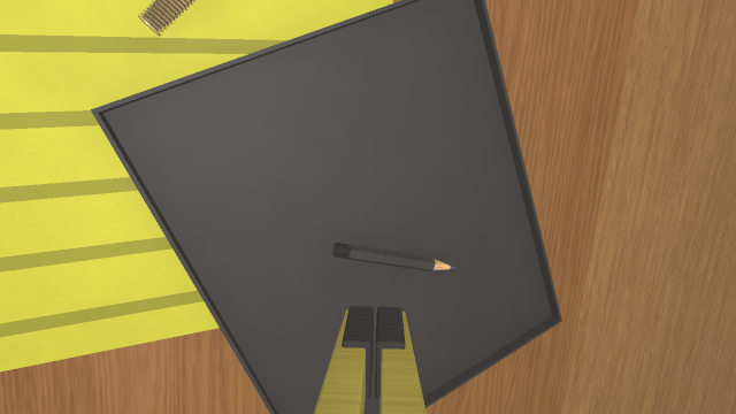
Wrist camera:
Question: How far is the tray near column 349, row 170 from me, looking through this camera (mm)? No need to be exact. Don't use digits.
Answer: Two hundred thirty-one millimetres.

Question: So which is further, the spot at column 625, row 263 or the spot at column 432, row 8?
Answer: The spot at column 625, row 263.

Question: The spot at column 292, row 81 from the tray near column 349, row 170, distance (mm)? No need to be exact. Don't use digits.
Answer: Sixty millimetres.

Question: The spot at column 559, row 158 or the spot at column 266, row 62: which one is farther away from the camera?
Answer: The spot at column 559, row 158.

